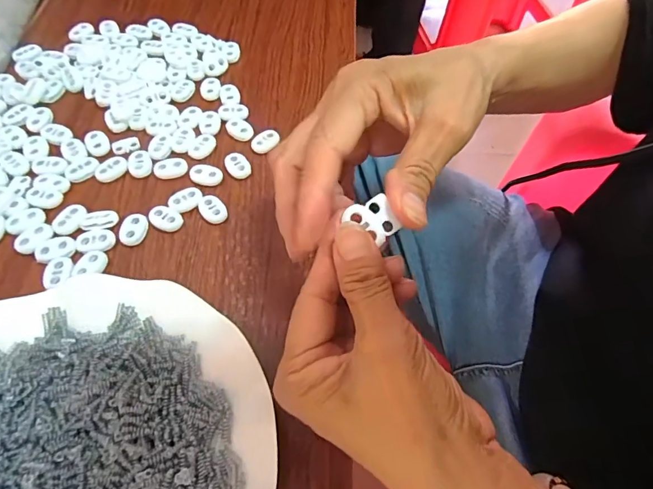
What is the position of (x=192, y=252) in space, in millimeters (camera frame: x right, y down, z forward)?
(-86, 5, 282)

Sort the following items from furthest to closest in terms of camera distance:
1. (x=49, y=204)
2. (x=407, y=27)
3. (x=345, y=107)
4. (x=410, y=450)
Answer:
(x=407, y=27) > (x=49, y=204) > (x=345, y=107) > (x=410, y=450)

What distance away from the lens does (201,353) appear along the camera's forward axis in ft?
0.760

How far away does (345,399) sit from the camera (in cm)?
16.8

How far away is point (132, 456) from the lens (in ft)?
0.670

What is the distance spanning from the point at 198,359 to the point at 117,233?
11.2 cm

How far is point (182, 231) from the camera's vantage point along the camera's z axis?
0.946 feet

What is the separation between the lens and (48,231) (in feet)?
0.924

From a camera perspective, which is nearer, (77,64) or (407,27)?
(77,64)

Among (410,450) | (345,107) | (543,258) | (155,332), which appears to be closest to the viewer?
(410,450)

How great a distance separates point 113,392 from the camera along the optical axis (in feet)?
0.710

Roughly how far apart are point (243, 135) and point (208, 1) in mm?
178

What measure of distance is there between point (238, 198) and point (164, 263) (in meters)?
0.066

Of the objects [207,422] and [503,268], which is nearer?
[207,422]

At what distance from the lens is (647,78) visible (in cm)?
26.6

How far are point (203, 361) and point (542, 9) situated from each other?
1363 mm

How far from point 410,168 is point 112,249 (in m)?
0.197

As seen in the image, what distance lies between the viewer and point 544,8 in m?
1.167

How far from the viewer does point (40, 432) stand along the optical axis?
0.685 ft

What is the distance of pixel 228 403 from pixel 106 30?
1.128 feet

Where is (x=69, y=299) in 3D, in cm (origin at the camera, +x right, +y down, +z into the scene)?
(-14.0, 3.0, 24.3)

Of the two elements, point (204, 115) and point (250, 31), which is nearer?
point (204, 115)

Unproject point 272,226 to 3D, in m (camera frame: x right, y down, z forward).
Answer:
(-0.036, -0.012, 0.292)
